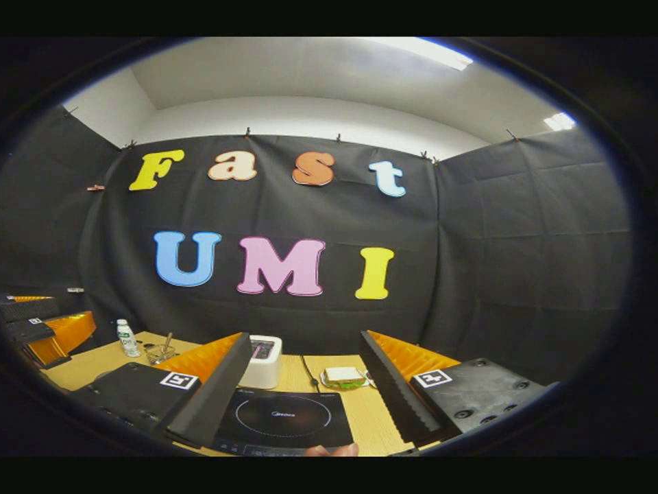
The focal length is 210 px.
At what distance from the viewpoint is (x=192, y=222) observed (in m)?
0.760

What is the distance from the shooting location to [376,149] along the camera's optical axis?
939 millimetres

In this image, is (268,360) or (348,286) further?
(348,286)

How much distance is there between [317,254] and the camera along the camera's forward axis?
2.740ft

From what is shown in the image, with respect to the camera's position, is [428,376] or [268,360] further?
[268,360]

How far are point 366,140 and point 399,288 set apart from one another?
2.827 feet

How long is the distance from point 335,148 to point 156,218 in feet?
3.081

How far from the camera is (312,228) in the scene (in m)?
0.842

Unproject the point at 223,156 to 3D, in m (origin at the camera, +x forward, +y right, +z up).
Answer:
(0.810, -0.489, 0.518)

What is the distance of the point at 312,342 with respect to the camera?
80.3 centimetres

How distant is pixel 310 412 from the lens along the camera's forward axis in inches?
12.97

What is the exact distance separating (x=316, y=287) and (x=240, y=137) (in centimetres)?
91.6

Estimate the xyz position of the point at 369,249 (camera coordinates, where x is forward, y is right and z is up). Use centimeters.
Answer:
(87.5, 17.1, -1.0)

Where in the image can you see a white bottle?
(125,337)

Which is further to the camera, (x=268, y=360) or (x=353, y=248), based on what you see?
(x=353, y=248)

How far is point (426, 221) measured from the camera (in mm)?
943

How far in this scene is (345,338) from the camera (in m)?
0.831

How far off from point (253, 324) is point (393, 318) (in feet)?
2.066
